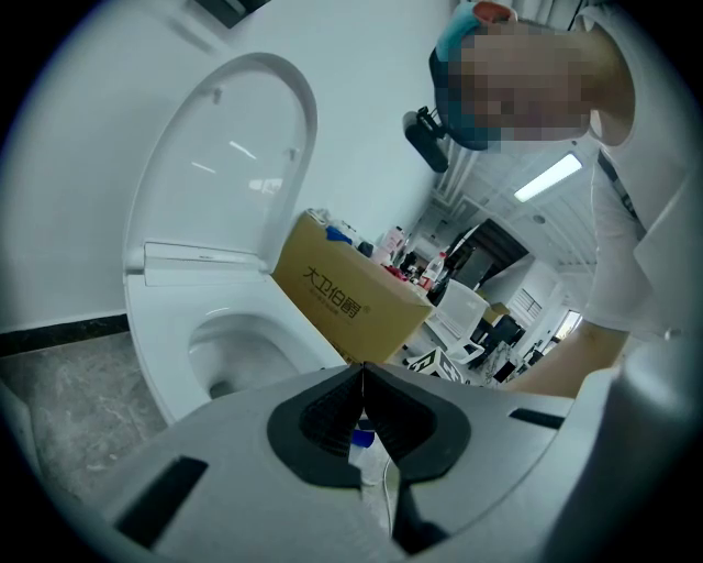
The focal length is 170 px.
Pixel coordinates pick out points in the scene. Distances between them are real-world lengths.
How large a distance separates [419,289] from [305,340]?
53.1 cm

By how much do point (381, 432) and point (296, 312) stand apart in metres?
0.387

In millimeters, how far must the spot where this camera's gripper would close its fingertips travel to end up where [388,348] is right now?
670

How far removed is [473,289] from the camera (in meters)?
2.978

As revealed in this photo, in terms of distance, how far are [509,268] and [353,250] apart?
436.6 centimetres

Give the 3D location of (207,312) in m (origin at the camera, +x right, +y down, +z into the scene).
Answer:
(-0.286, 0.057, 0.255)

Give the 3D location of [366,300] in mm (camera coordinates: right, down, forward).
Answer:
(46, 76, 728)

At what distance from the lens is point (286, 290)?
87.4cm

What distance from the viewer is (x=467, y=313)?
118.8cm

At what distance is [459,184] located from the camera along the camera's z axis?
233.9cm

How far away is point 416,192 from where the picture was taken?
2277 millimetres

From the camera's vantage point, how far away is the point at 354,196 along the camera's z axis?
1.114m

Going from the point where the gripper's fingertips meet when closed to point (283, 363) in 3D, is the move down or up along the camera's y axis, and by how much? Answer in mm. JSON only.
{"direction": "down", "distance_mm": 175}

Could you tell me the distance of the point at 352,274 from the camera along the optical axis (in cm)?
73.7

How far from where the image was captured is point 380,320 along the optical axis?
2.353 ft

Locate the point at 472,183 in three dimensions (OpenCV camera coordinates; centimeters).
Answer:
(213.0, -183.3, 239.6)

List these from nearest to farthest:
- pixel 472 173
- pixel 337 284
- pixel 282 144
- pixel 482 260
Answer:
pixel 282 144, pixel 337 284, pixel 472 173, pixel 482 260

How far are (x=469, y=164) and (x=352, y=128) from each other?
2137mm

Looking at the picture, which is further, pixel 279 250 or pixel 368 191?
pixel 368 191

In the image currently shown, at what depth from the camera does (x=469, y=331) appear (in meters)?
1.138

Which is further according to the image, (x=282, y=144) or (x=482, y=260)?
(x=482, y=260)

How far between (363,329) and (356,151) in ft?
3.200

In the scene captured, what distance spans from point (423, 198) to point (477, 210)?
3.765 ft

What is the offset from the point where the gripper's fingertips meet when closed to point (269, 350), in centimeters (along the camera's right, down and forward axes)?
(-25.6, 13.9, 32.0)

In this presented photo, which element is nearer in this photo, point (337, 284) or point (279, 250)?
point (279, 250)

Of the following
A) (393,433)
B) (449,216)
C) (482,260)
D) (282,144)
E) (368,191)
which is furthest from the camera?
(449,216)

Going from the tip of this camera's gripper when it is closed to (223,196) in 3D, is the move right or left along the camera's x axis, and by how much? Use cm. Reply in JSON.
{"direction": "left", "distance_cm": 31.3}
